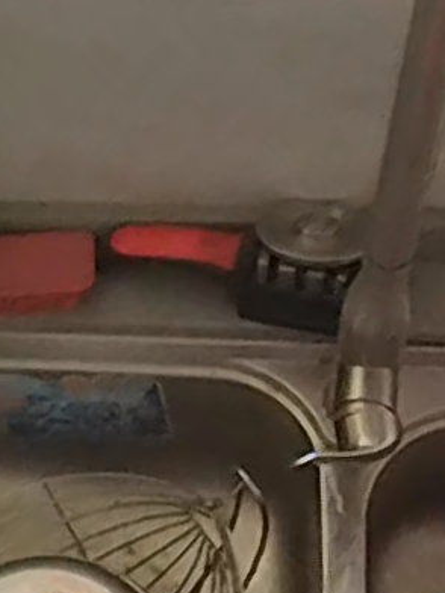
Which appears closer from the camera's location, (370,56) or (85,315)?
(370,56)

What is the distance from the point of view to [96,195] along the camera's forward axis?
717 millimetres

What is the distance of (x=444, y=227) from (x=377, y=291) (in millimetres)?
164

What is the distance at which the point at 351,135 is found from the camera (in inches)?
26.46

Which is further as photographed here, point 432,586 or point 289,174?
point 432,586

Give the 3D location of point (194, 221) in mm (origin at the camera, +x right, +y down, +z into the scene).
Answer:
(-22, -56, 729)

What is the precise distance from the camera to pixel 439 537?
2.550 ft

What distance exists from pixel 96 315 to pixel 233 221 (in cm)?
12.6

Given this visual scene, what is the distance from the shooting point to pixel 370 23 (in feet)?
1.944

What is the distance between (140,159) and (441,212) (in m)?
0.221

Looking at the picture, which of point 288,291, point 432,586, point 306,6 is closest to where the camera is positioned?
point 306,6

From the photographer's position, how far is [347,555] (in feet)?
2.149

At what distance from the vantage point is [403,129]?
1.573ft

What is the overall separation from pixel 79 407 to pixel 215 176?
228 mm

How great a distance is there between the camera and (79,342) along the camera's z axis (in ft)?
2.431

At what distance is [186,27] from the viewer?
1.988 ft

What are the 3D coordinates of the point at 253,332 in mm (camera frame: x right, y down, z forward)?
(22, 27, 718)

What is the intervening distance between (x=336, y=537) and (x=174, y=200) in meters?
0.268

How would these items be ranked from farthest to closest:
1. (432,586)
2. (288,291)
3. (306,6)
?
(432,586), (288,291), (306,6)

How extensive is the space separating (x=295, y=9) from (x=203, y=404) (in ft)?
1.182

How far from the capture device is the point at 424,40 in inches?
17.00

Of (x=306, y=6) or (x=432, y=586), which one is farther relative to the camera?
(x=432, y=586)

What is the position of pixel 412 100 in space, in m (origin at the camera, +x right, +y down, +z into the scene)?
(0.088, -0.091, 0.463)
